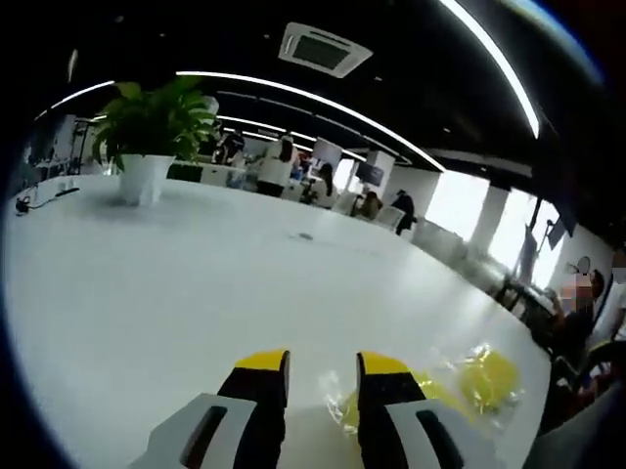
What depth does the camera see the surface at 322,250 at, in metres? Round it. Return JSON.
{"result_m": 0.46}

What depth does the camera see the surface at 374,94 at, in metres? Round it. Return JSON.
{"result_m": 2.61}

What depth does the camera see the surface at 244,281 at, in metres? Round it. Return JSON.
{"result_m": 0.25}

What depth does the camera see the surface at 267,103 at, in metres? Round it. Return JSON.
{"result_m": 4.18}

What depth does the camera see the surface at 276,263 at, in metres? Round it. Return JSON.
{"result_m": 0.33}

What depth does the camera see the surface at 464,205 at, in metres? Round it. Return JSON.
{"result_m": 4.18}

